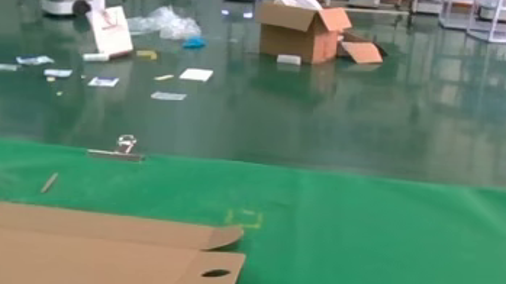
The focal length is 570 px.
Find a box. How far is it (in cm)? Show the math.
Location: (303, 32)
Edges: (261, 30), (336, 37)
Apparent span = sqrt((336 - 261)**2 + (37 - 30)**2) = 75 px
Physical span ~ 55.0 cm
Depth = focal length * physical span / apparent span = 570 * 55.0 / 75 = 418.0 cm
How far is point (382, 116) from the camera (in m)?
3.250
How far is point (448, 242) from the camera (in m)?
0.601
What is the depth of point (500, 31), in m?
5.038
